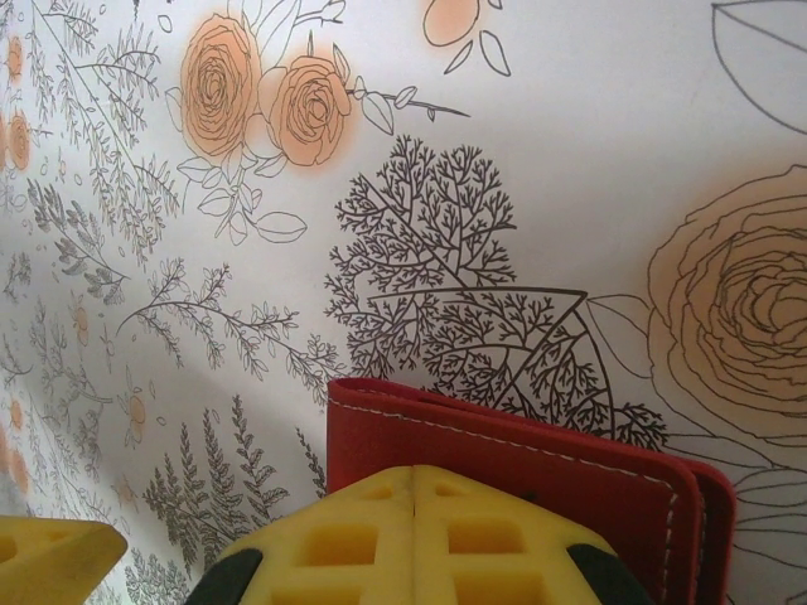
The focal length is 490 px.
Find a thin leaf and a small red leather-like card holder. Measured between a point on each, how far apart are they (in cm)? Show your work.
Thin leaf: at (492, 47), depth ~ 9.1 cm
Small red leather-like card holder: at (662, 507), depth ~ 7.3 cm
Offset in the image plane ~ 8.1 cm
Depth offset = 9.1 - 7.3 = 1.8 cm
Total distance = sqrt(offset in the image plane**2 + depth offset**2) = sqrt(8.1**2 + 1.8**2) = 8.3 cm
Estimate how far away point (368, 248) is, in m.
0.114
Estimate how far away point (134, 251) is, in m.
0.183
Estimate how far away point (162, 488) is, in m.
0.191
